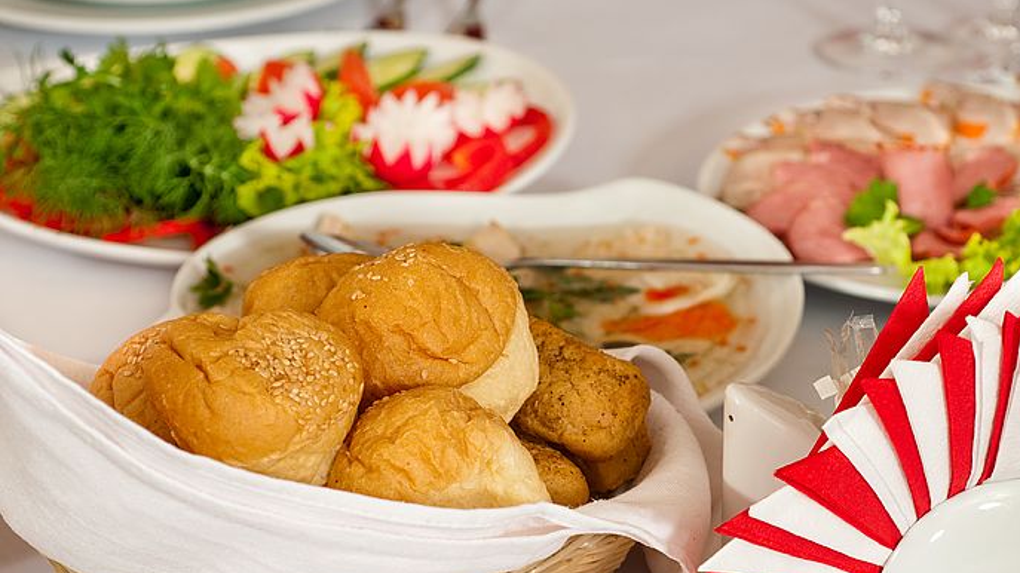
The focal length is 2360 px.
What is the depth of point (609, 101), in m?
1.285
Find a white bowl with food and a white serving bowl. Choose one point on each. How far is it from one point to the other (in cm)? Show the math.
White bowl with food: at (563, 227), depth ≈ 110.1 cm
White serving bowl: at (529, 218), depth ≈ 109.8 cm
Difference across the image ≈ 1.6 cm
Depth difference = 110.1 - 109.8 = 0.3 cm
Distance = sqrt(difference across the image^2 + depth difference^2) = sqrt(1.6^2 + 0.3^2) = 1.6 cm
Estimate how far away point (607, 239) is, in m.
1.089
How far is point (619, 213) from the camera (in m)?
1.109
